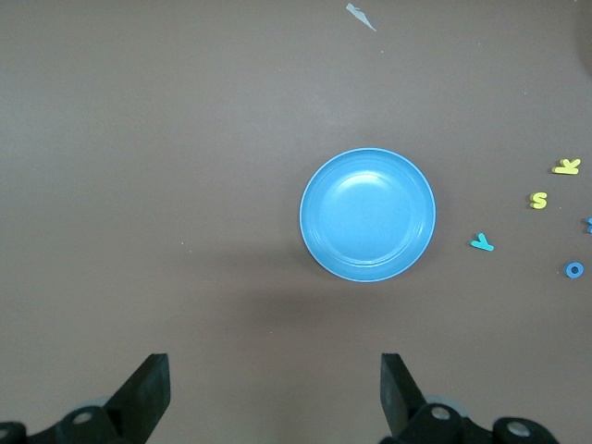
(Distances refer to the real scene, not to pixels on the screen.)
- What's the spatial distance between the point at (484, 108) and the point at (517, 375)? Use a full sentence.
- The vector from the point at (484, 108) to the point at (517, 375) has a length of 42.4 cm.
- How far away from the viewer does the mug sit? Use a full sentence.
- I don't see a mug.
- Can the camera see the blue plate right now? True or false?
- true
- Next, the distance between the point at (129, 84) and the point at (47, 185). Use a full sentence.
- Measured point to point, the point at (129, 84) and the point at (47, 185) are 20.7 cm apart.
